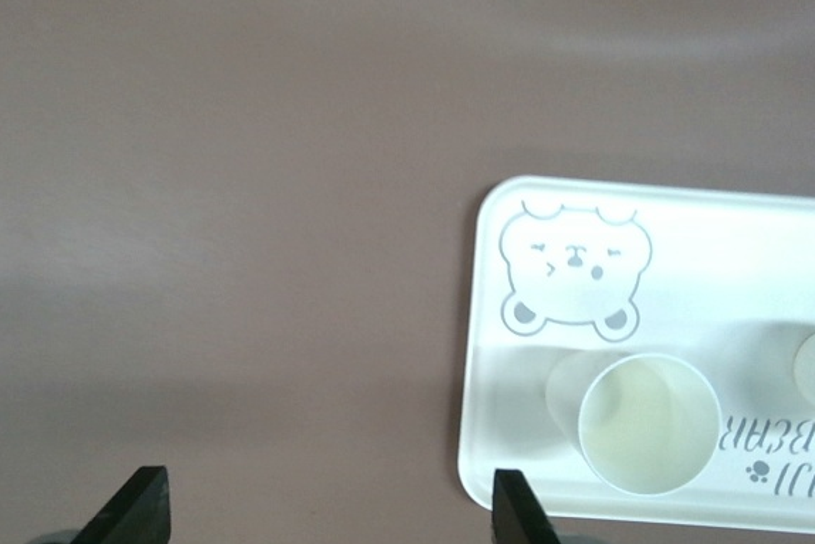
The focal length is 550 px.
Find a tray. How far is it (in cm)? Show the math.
Position in the image: (696, 276)
Endpoints: (634, 519), (657, 187)
Apparent span = √((657 - 634)² + (519 - 187)²) = 333 px
Actual span ≈ 22.1 cm
Distance from the camera = focal length · actual span / apparent span = 550 · 22.1 / 333 = 36.5 cm
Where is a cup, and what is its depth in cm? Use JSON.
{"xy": [639, 415], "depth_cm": 36.5}
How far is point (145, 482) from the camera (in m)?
0.140
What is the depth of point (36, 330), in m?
0.368
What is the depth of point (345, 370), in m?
0.369
